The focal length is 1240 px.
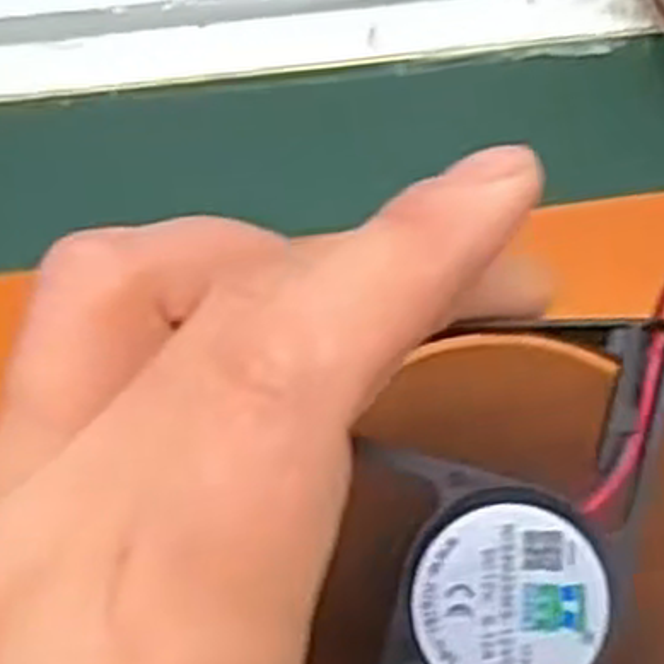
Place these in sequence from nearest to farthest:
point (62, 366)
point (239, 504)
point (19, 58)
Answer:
point (239, 504), point (62, 366), point (19, 58)

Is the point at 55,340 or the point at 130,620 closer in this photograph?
the point at 130,620

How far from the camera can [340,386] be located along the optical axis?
0.145m

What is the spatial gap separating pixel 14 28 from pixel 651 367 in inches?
8.81

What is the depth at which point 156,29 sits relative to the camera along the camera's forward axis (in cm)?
34.0

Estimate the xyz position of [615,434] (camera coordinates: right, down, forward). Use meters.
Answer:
(0.042, 0.015, 0.183)

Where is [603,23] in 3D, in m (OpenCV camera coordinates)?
(0.074, -0.084, 0.330)

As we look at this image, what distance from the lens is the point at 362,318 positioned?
0.146 meters

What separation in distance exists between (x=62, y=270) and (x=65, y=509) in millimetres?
31

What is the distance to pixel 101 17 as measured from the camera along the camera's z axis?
34.1 cm

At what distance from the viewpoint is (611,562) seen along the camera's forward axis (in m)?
0.183

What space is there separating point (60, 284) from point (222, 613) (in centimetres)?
5.0

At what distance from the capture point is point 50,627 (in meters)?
0.151

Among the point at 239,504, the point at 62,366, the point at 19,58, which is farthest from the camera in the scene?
the point at 19,58

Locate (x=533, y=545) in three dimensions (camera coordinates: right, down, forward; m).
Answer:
(0.030, 0.031, 0.184)

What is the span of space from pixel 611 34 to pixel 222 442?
22.4cm

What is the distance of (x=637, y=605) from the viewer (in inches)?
7.96

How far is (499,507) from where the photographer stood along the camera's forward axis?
185 millimetres

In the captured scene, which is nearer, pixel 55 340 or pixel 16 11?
pixel 55 340

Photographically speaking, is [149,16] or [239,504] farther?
[149,16]

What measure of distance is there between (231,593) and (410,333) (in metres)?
0.036

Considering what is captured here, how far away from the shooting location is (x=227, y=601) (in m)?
0.143
